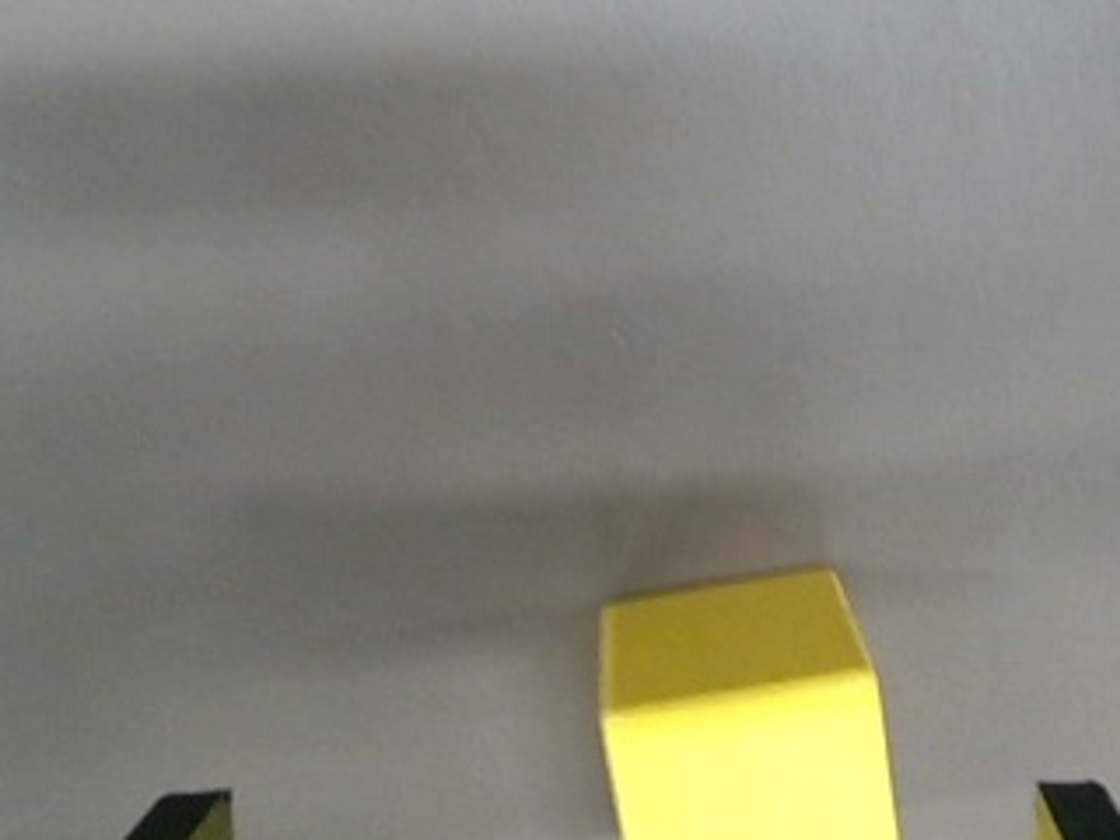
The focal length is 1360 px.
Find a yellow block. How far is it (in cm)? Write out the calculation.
Location: (743, 740)
Opposite edges: (610, 780), (883, 734)
Apparent size = sqrt((883 - 610)^2 + (780 - 734)^2) = 277 px
Real size ≈ 4.7 cm
Depth = focal length * real size / apparent size = 1360 * 4.7 / 277 = 23.1 cm
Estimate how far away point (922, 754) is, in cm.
29.1
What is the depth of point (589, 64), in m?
0.256
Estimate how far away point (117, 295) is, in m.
0.260
